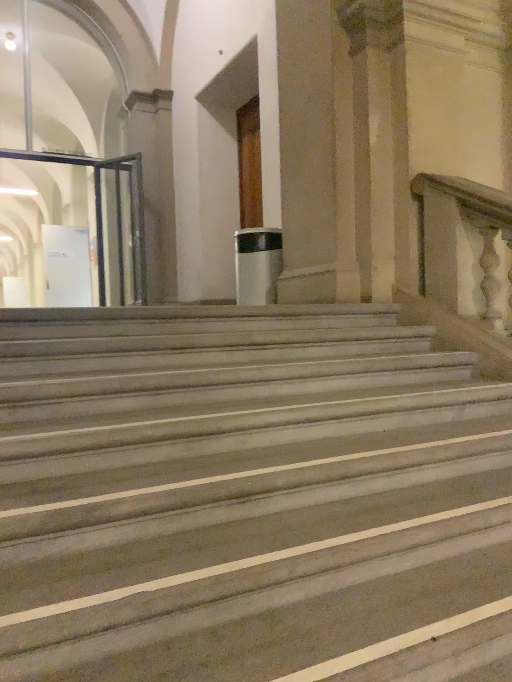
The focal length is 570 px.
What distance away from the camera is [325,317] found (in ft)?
11.4

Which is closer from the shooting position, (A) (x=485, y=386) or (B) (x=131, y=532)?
(B) (x=131, y=532)

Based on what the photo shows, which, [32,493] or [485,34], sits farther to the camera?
[485,34]

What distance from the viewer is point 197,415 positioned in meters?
2.34

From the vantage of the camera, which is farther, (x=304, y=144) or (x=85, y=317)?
(x=304, y=144)

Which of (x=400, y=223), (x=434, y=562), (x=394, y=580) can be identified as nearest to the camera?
(x=394, y=580)

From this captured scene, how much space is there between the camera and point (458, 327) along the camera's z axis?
11.1 ft

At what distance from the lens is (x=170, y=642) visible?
149cm

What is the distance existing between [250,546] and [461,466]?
110 centimetres

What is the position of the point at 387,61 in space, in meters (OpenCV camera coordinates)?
(0.89, -1.84, 3.84)

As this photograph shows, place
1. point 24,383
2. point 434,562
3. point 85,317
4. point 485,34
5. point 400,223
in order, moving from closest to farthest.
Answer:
point 434,562 → point 24,383 → point 85,317 → point 400,223 → point 485,34

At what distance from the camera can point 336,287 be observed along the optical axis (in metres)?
4.00

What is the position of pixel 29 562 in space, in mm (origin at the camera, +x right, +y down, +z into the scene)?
(-629, 638, 1585)

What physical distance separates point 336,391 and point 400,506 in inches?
31.3

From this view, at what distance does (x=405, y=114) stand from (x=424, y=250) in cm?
93

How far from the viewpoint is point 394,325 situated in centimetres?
354

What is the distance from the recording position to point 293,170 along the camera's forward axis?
14.2ft

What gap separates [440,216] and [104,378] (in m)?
2.39

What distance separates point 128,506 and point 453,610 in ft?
3.32

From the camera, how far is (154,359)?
271 cm

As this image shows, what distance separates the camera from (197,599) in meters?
1.52

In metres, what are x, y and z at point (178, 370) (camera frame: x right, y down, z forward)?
(-0.36, 0.17, 2.65)

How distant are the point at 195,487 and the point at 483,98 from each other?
3.77 meters
